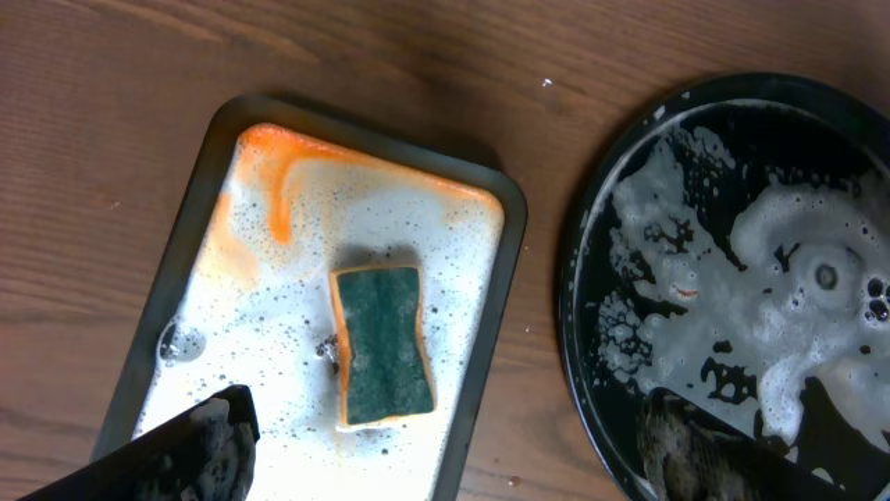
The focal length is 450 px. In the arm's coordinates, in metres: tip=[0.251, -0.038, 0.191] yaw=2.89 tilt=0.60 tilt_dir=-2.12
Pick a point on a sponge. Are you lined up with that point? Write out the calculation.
Sponge: at (376, 291)
Going straight down, the gripper lands at: (388, 342)
Offset right in the picture ≈ -0.007 m
Offset up in the picture ≈ 0.028 m
Picture right, in the arm's axes = (cos(yaw), sin(yaw)) = (cos(2.89), sin(2.89)) = (-0.969, 0.249)
Picture up, in the arm's axes = (-sin(yaw), cos(yaw)) = (-0.249, -0.969)
Move = offset right × picture right + offset up × picture up = -0.007 × (-0.969, 0.249) + 0.028 × (-0.249, -0.969) = (0.000, -0.029) m
New position = tip + move = (0.251, -0.038) + (0.000, -0.029) = (0.251, -0.067) m
Length of the move = √(0.000² + (-0.029)²) = 0.029 m
Lined up (within 0.02 m)? 0.029 ≥ 0.02, so no
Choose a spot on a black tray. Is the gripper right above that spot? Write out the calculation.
Black tray: at (252, 110)
Going straight down, the gripper lands at: (388, 342)
Offset right in the picture ≈ -0.083 m
Offset up in the picture ≈ 0.135 m
Picture right, in the arm's axes = (cos(yaw), sin(yaw)) = (cos(2.89), sin(2.89)) = (-0.969, 0.249)
Picture up, in the arm's axes = (-sin(yaw), cos(yaw)) = (-0.249, -0.969)
Move = offset right × picture right + offset up × picture up = -0.083 × (-0.969, 0.249) + 0.135 × (-0.249, -0.969) = (0.047, -0.151) m
New position = tip + move = (0.251, -0.038) + (0.047, -0.151) = (0.298, -0.189) m
Length of the move = √(0.047² + (-0.151)²) = 0.158 m
Lined up (within 0.02 m)? 0.158 ≥ 0.02, so no
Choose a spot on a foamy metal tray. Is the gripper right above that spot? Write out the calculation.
Foamy metal tray: at (381, 202)
Going straight down, the gripper lands at: (388, 342)
Offset right in the picture ≈ -0.004 m
Offset up in the picture ≈ 0.086 m
Picture right, in the arm's axes = (cos(yaw), sin(yaw)) = (cos(2.89), sin(2.89)) = (-0.969, 0.249)
Picture up, in the arm's axes = (-sin(yaw), cos(yaw)) = (-0.249, -0.969)
Move = offset right × picture right + offset up × picture up = -0.004 × (-0.969, 0.249) + 0.086 × (-0.249, -0.969) = (-0.018, -0.084) m
New position = tip + move = (0.251, -0.038) + (-0.018, -0.084) = (0.233, -0.122) m
Length of the move = √((-0.018)² + (-0.084)²) = 0.086 m
Lined up (within 0.02 m)? 0.086 ≥ 0.02, so no
